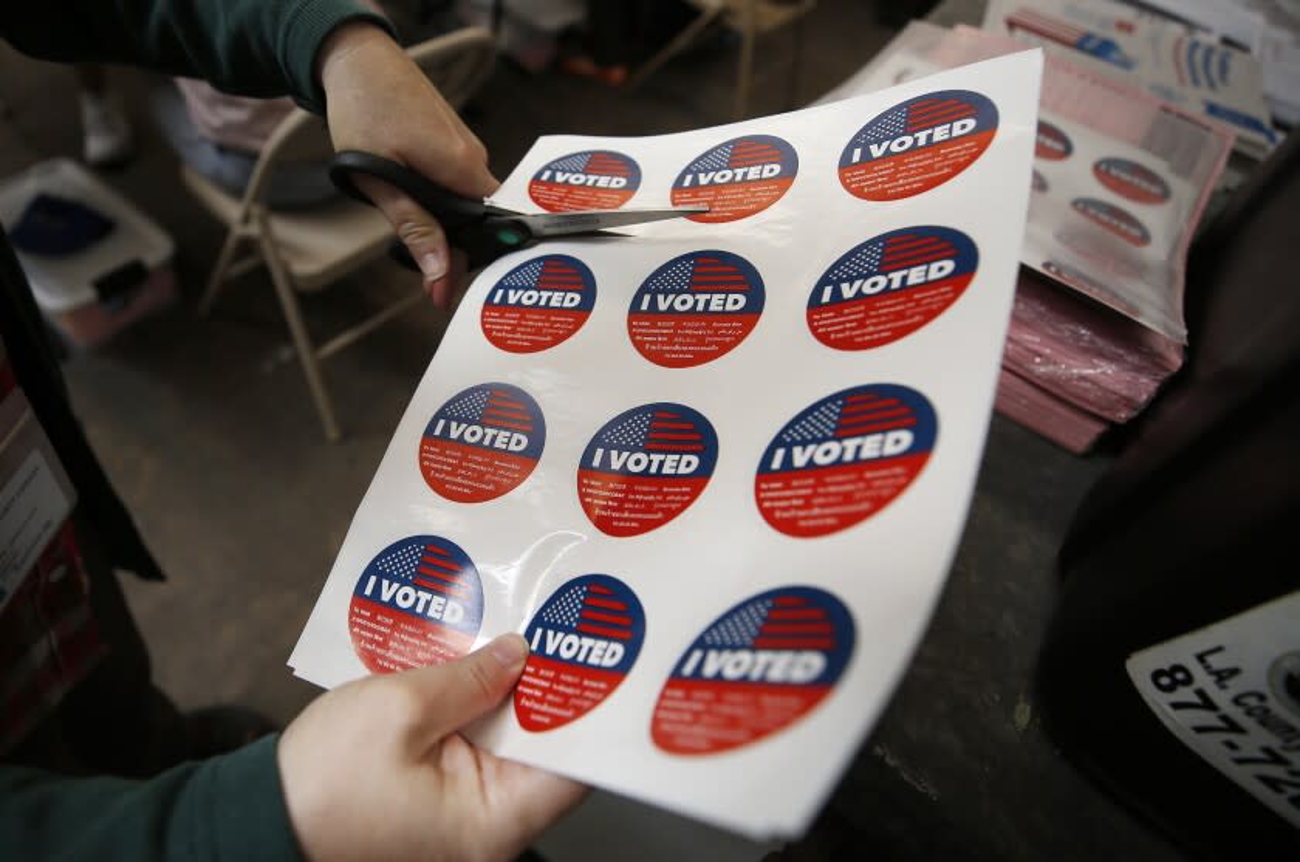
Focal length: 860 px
For this image, determine the depth of the chair backrest at x=432, y=59.
(A) 808 mm
(B) 426 mm
(C) 1532 mm
(D) 225 mm
Answer: A
For this image, determine the depth of pixel x=113, y=545.
(A) 1308 mm
(B) 634 mm
Answer: B
For this image, determine the depth of pixel x=260, y=441.
(A) 2477 mm
(B) 265 mm
(C) 558 mm
(D) 1176 mm
Answer: D
For this image, determine the depth of pixel x=643, y=505.
(A) 398 mm
(B) 219 mm
Answer: A
For this image, determine the depth of pixel x=553, y=669.
(A) 538 mm
(B) 377 mm
Answer: B
I need the actual distance from pixel x=643, y=505 to the chair backrest at x=432, y=59, not the on-screen one.
(A) 598 mm
(B) 1134 mm
(C) 2151 mm
Answer: A
If I drew a straight line from pixel x=113, y=545 to pixel x=553, y=669, how long would it be?
(A) 872 mm
(B) 438 mm
Answer: B
